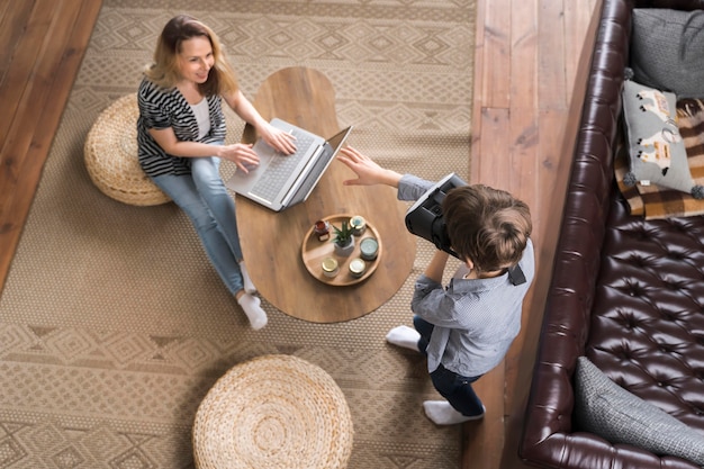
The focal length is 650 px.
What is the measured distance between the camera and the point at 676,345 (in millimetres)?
2172

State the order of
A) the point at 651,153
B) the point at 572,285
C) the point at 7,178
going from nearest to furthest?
the point at 572,285 < the point at 651,153 < the point at 7,178

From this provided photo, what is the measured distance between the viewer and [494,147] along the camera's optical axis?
3125 mm

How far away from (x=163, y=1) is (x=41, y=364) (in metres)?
2.03

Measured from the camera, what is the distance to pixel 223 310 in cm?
279

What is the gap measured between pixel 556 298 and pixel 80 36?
2821 mm

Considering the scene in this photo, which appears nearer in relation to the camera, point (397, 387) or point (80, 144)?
point (397, 387)

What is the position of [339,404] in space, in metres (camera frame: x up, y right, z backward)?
(-0.61, -0.05, -2.36)

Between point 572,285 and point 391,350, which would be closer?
point 572,285

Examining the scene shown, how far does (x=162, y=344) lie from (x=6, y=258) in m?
0.85

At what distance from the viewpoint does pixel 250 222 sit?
2.35m

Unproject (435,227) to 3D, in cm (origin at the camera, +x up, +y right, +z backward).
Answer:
(2, 23, -177)

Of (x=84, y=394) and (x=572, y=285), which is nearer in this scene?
(x=572, y=285)

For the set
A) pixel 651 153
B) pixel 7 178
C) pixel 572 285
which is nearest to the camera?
pixel 572 285

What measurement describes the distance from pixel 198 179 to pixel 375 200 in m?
0.73

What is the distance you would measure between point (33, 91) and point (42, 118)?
0.62 feet

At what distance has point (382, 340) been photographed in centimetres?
271

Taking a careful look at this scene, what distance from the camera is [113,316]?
9.11ft

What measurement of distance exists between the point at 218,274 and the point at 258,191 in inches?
25.2

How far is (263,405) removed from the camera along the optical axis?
2.37m

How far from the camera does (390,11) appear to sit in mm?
3500

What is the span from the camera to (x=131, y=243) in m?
2.93

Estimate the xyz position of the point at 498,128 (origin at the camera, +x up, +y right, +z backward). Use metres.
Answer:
(0.51, 0.71, -3.17)
